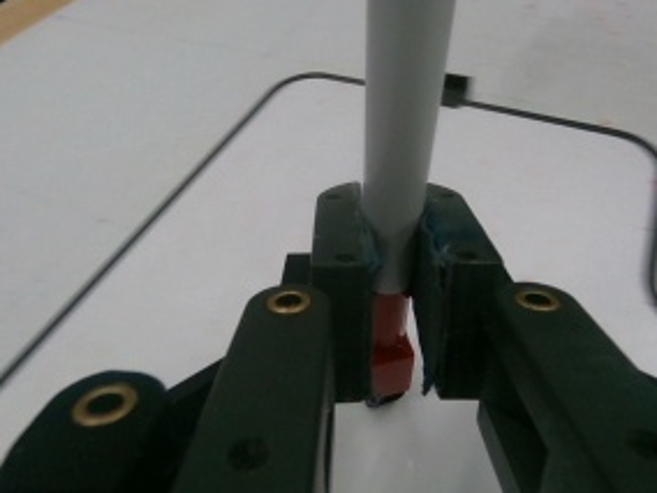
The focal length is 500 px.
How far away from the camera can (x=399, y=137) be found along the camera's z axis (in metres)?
0.084

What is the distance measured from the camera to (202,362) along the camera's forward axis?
142mm

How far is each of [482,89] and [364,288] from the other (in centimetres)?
16.9

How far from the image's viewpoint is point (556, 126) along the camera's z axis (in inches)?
7.51

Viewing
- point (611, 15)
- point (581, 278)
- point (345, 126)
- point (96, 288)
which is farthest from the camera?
point (611, 15)

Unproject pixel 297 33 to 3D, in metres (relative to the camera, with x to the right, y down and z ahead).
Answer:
(-0.016, -0.112, 0.269)

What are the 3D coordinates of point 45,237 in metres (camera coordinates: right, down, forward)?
(-0.103, -0.003, 0.189)

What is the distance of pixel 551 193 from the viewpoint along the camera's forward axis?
0.168 metres

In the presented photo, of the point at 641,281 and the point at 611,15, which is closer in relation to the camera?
the point at 641,281

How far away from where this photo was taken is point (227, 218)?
0.179 m

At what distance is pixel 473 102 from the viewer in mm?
207

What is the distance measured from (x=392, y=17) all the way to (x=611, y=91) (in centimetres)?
18.0

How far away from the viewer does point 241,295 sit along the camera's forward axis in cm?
15.6

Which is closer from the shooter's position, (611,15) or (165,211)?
(165,211)

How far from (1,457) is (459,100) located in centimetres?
19.5

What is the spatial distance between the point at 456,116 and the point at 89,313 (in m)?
0.151

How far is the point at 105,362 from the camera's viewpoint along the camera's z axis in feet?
0.479
